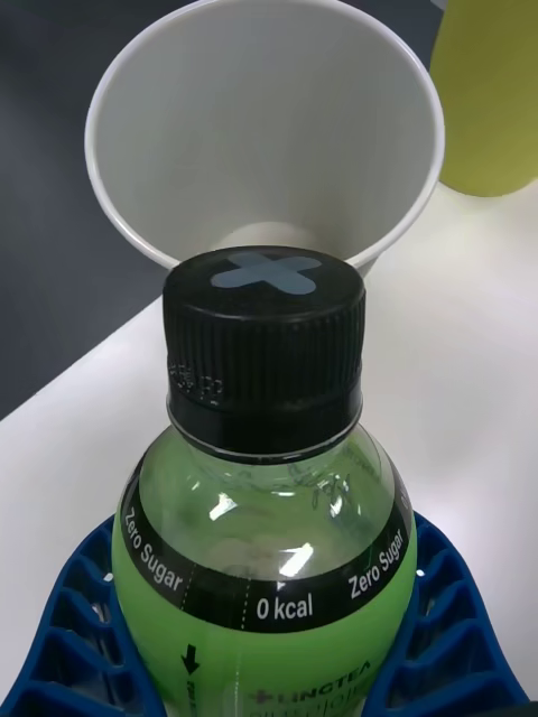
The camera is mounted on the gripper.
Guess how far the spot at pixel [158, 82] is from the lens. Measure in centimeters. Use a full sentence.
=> The distance from the camera to the spot at pixel [158, 82] is 29.3 centimeters.
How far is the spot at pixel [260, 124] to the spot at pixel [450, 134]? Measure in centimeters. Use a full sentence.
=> The actual distance between the spot at pixel [260, 124] and the spot at pixel [450, 134] is close to 21.2 centimeters.
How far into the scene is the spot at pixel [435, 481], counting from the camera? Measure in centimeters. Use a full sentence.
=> The z-distance from the camera to the spot at pixel [435, 481] is 41.7 centimeters.
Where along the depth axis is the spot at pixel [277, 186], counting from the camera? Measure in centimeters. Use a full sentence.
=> From the lens, the spot at pixel [277, 186] is about 42.4 centimeters away.
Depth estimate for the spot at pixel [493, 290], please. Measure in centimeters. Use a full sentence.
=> The depth of the spot at pixel [493, 290] is 46.9 centimeters.
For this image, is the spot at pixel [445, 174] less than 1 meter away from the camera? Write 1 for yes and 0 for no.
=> 1
